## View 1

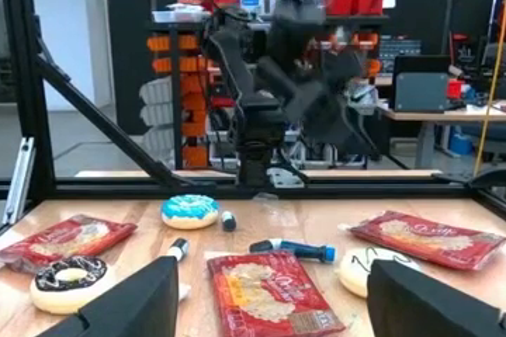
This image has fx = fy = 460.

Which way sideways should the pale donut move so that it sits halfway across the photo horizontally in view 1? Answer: Right.
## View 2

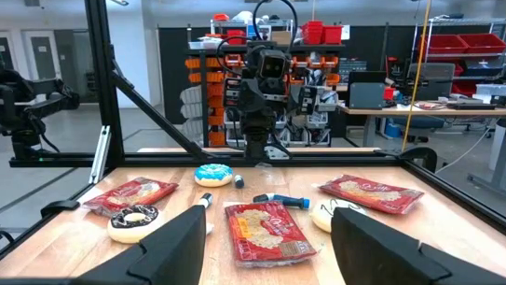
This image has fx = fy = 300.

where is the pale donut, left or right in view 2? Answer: Left.
